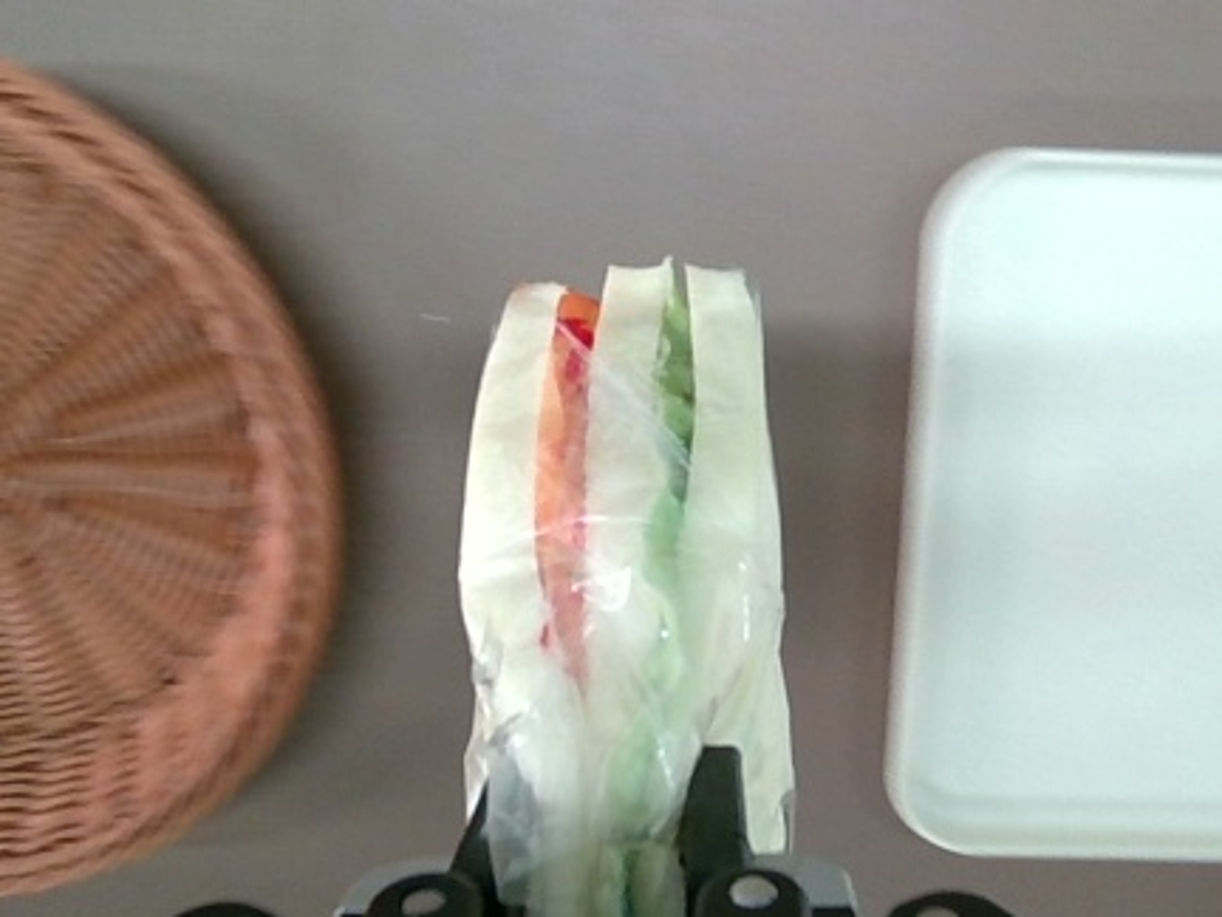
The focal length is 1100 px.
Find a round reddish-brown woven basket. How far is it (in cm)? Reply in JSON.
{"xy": [60, 496], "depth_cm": 39.4}
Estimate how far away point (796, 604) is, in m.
0.414
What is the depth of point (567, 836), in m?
0.135
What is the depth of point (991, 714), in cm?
42.1
